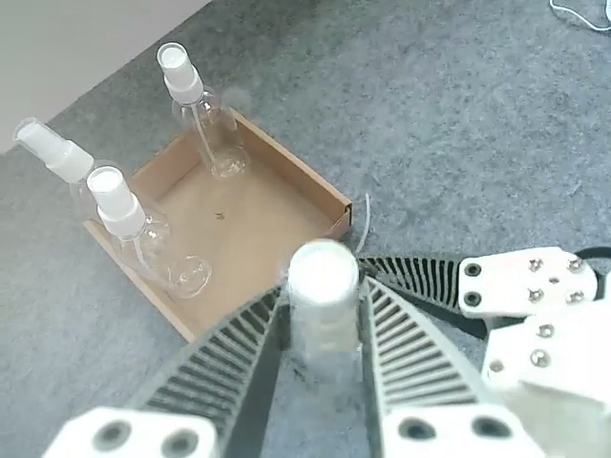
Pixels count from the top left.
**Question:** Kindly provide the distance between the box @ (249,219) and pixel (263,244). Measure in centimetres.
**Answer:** roughly 2.6 centimetres

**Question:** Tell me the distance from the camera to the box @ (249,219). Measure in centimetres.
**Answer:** roughly 36.1 centimetres

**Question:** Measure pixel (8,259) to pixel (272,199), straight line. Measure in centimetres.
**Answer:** roughly 23.8 centimetres

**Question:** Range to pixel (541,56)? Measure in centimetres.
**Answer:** roughly 38.9 centimetres

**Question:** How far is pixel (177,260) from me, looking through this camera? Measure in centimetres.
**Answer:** roughly 35.3 centimetres

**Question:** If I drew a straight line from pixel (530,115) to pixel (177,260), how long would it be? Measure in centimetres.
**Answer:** roughly 32.0 centimetres

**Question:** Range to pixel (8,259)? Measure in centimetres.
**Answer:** roughly 37.7 centimetres

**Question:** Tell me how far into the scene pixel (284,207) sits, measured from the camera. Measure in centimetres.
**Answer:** roughly 36.2 centimetres

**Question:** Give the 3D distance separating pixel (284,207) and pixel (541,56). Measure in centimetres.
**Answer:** roughly 27.0 centimetres

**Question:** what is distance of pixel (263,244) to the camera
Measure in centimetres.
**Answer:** roughly 35.1 centimetres

